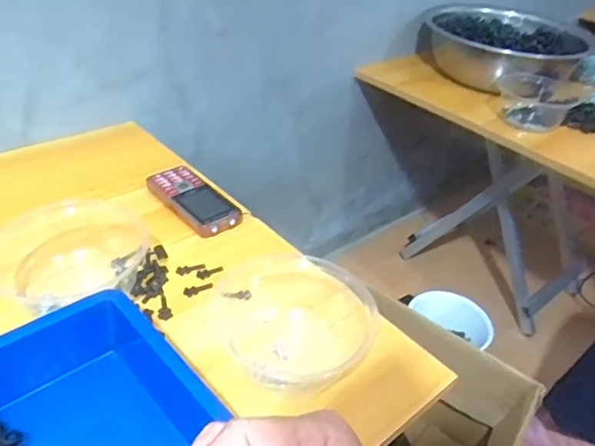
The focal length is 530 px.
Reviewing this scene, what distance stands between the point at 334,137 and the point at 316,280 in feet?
2.336

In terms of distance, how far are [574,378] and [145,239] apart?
28.27 inches

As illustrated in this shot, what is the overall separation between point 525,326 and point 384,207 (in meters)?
0.473

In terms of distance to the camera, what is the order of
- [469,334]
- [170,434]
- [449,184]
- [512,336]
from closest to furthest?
1. [170,434]
2. [469,334]
3. [512,336]
4. [449,184]

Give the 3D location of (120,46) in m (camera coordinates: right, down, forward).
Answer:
(-0.252, -0.251, 0.757)

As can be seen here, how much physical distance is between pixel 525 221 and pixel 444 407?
100.7 cm

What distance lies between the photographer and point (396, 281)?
1.398m

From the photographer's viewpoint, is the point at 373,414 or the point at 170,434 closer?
the point at 170,434

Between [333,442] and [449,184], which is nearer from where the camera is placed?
[333,442]

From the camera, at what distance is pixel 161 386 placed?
0.424 meters

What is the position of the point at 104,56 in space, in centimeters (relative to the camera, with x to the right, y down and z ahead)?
(-27.1, -23.4, 74.8)

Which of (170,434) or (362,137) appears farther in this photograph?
(362,137)

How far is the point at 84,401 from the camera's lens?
41.3cm

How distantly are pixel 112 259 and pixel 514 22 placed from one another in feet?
3.391

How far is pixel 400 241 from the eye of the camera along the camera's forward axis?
58.55 inches

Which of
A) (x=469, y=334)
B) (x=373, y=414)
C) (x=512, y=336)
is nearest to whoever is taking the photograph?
(x=373, y=414)

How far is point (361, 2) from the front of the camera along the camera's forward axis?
101.4 centimetres

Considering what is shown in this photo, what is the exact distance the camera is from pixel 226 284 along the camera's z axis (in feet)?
1.767

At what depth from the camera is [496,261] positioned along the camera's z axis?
146.5 cm

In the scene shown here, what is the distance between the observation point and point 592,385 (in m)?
0.852

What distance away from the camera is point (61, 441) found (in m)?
0.388

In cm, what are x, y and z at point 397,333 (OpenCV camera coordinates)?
(9.4, 10.4, 50.3)

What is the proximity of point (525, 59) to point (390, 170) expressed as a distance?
466 millimetres
